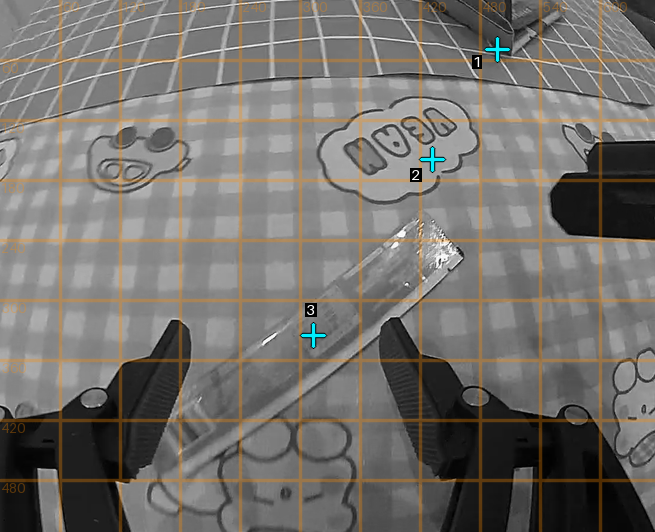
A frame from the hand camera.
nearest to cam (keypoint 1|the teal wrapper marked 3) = The teal wrapper marked 3
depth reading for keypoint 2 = 18 cm
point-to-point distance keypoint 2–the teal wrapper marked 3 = 11 cm
